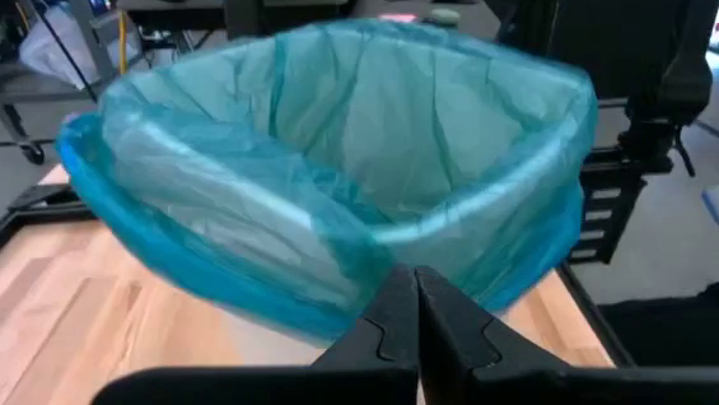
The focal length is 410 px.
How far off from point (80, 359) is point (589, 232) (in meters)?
0.746

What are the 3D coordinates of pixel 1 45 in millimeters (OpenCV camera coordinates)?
(-2443, -1074, 2963)

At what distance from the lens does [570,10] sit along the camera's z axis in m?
0.512

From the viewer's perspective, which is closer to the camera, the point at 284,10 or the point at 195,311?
the point at 195,311

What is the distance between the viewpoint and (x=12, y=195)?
2.198m

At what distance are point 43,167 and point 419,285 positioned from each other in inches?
116.52

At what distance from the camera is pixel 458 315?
0.243 ft

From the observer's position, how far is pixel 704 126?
7.832ft

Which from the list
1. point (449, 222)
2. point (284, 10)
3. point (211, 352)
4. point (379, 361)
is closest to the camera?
point (379, 361)

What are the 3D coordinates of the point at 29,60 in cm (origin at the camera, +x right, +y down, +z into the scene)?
(-180.2, -77.5, 235.5)

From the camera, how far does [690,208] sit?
1803 millimetres

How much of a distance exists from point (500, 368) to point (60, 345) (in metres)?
0.530

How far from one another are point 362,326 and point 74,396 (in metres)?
0.453

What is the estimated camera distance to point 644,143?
62.9 cm

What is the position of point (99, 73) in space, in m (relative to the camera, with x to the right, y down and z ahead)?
(-1.342, -0.668, 2.208)

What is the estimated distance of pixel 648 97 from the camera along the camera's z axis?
584mm

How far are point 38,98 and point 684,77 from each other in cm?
277.4

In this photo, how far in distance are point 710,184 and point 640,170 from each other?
179.9 centimetres

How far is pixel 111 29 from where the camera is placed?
2.254 meters

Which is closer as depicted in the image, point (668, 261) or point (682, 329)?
point (682, 329)

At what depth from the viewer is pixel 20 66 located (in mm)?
2644

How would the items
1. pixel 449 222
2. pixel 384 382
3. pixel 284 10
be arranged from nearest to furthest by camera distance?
1. pixel 384 382
2. pixel 449 222
3. pixel 284 10

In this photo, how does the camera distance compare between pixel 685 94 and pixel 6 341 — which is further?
pixel 685 94
